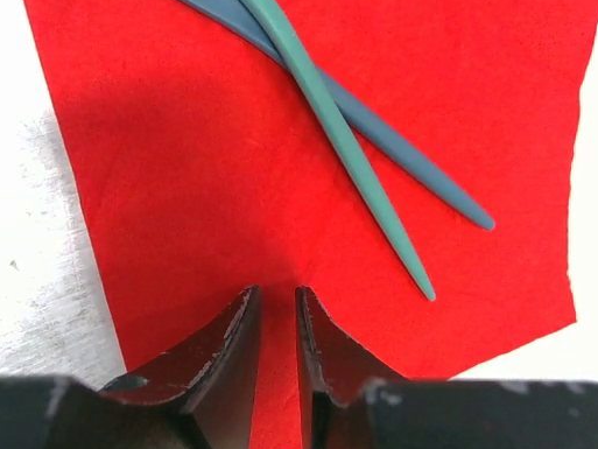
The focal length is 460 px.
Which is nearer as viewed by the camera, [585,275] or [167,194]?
[167,194]

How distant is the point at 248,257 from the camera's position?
147 mm

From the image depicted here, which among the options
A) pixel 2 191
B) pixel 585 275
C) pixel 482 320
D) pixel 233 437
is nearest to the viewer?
pixel 233 437

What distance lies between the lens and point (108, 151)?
0.123m

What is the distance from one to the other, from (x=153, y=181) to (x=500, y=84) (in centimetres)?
14.0

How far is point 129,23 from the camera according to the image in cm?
12.2

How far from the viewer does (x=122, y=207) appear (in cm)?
12.7

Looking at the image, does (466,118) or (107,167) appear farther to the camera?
(466,118)

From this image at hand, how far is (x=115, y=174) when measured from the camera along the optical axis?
12.5cm

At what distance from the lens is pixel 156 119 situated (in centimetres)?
12.8

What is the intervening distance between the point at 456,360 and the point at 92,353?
14.7 centimetres

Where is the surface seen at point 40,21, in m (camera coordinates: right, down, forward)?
(-0.064, -0.050, 0.113)

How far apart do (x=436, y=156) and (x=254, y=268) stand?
3.24 inches

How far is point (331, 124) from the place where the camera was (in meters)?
0.146

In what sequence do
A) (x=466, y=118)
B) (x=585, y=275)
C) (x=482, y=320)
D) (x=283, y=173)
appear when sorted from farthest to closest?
1. (x=585, y=275)
2. (x=482, y=320)
3. (x=466, y=118)
4. (x=283, y=173)

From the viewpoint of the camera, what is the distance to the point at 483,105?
18.2 cm

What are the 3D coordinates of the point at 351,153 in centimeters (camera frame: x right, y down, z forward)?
(1.7, -2.3, 15.1)

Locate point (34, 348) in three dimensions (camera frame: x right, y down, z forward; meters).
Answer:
(-0.073, 0.034, 0.124)

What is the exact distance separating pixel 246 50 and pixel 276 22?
1.2cm

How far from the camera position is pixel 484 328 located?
20.2 centimetres

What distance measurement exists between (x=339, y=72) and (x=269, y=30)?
3.0 centimetres

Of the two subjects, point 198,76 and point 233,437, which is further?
point 198,76
